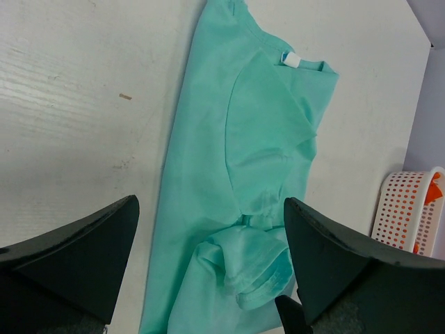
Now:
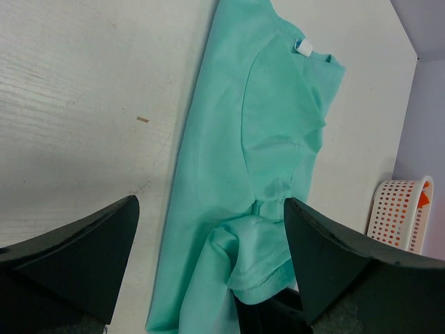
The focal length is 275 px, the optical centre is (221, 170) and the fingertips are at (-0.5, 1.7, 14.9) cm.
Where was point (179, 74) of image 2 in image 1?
[163, 53]
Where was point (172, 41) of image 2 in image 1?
[155, 20]
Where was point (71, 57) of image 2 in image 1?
[51, 33]
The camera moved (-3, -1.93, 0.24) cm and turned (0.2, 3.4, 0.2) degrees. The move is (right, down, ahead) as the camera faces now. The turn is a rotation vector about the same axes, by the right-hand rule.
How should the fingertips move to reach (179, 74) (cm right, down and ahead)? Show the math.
Match in image 1: (163, 53)
Lens distortion: small
With the camera's turn undone = (163, 53) rotated by (-0.2, -3.4, -0.2) degrees = (145, 53)
Parallax in x = 145 - 179 = -34 px
Pixels from centre = 145 - 221 = -76 px
Depth = (focal length * move right - pixels from centre * move ahead) / parallax = (275 * (-3) - (-76) * 0.24) / (-34) = (-825 - (-18.24)) / (-34) = -806.76 / (-34) = 23.7 cm
Right of the camera = (x - centre x) * depth / focal length = (179 - 221) * 23.7 / 275 = -3.6 cm
Down from the camera = (y - centre y) * depth / focal length = (74 - 170) * 23.7 / 275 = -8.3 cm
From the fingertips = (right, down, depth) - fingertips = (-3.6, -8.3, 23.7) - (-0.5, 1.7, 14.9) = (-3.1, -10.0, 8.8) cm
Is that point where the fingertips would close? no
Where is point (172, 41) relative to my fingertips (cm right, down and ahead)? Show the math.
Match in image 1: (155, 20)
Lens distortion: small
With the camera's turn undone = (155, 20) rotated by (-0.2, -3.4, -0.2) degrees = (137, 19)
Parallax in x = 137 - 172 = -35 px
Pixels from centre = 137 - 221 = -84 px
Depth = (focal length * move right - pixels from centre * move ahead) / parallax = (275 * (-3) - (-84) * 0.24) / (-35) = (-825 - (-20.16)) / (-35) = -804.84 / (-35) = 23.0 cm
Right of the camera = (x - centre x) * depth / focal length = (172 - 221) * 23.0 / 275 = -4.1 cm
Down from the camera = (y - centre y) * depth / focal length = (41 - 170) * 23.0 / 275 = -10.8 cm
From the fingertips = (right, down, depth) - fingertips = (-4.1, -10.8, 23.0) - (-0.5, 1.7, 14.9) = (-3.6, -12.5, 8.1) cm
Is that point where the fingertips would close? no
